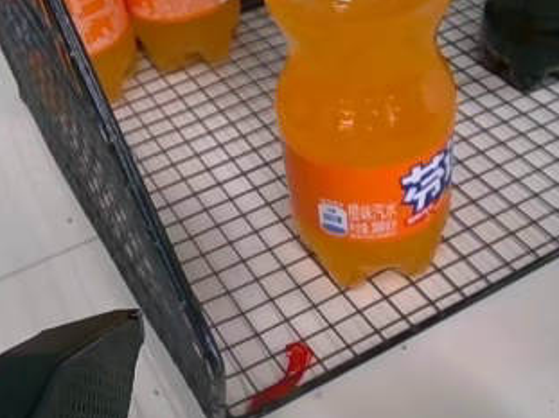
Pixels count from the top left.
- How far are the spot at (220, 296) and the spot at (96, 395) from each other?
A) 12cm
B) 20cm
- B)
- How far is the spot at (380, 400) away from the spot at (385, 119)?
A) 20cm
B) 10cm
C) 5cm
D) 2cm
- B)
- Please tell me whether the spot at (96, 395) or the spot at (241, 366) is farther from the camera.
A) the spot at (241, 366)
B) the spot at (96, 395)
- A)
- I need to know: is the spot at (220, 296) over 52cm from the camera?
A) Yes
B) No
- B)
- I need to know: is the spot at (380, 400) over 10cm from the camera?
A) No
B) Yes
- B)
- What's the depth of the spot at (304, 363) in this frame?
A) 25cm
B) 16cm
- A)
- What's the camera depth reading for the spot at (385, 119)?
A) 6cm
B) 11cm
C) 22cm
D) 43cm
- C)
